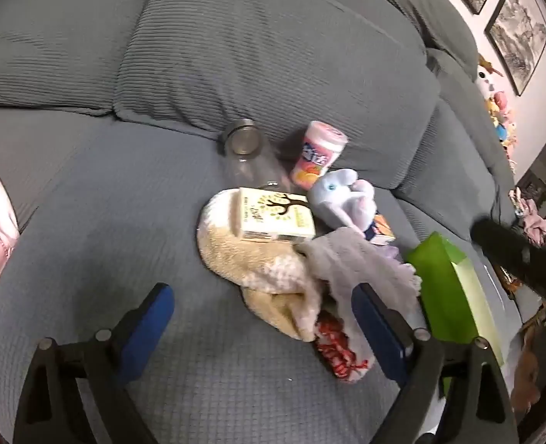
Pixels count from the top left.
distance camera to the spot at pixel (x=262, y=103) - 0.360 metres
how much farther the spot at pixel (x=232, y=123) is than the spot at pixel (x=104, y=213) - 0.165 metres
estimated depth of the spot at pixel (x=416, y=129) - 0.460 metres
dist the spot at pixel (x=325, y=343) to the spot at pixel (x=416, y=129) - 0.521 metres
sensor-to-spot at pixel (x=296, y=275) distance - 0.185 metres
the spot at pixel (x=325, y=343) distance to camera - 0.187 metres
